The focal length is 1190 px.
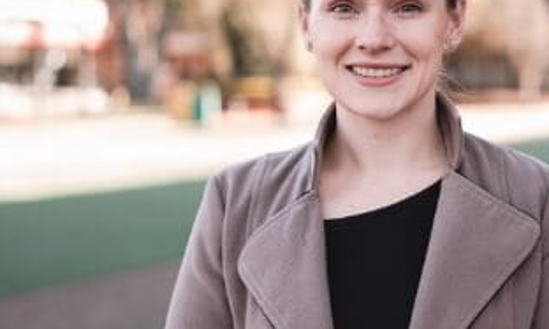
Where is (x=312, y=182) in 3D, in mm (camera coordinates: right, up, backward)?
(58, -27, -1820)

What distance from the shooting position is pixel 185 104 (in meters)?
33.0

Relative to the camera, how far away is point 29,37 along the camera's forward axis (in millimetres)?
49311

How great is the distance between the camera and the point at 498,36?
49635mm

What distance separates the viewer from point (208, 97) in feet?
105

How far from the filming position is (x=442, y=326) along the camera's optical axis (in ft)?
5.48

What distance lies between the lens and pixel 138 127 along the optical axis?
32861 mm

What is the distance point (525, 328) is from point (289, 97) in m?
35.5

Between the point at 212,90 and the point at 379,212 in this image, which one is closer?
the point at 379,212

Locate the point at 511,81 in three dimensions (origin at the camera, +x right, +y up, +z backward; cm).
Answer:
(1264, 444, -6338)

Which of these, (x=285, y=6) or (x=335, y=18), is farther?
(x=285, y=6)

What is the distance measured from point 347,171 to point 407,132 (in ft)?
0.37

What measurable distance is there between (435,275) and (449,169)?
19 centimetres

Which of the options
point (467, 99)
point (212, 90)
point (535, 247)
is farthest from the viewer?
point (212, 90)

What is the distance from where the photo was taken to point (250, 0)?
34325 mm

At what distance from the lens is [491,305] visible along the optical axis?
1708 millimetres

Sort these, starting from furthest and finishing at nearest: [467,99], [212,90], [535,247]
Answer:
[212,90] → [467,99] → [535,247]

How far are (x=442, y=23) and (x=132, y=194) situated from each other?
569 inches

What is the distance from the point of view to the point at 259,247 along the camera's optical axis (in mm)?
1786

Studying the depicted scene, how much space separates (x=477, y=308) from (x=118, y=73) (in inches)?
2369

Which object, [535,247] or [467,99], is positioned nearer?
[535,247]

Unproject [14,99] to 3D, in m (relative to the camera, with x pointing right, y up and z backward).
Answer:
(-9.69, 2.41, -46.26)
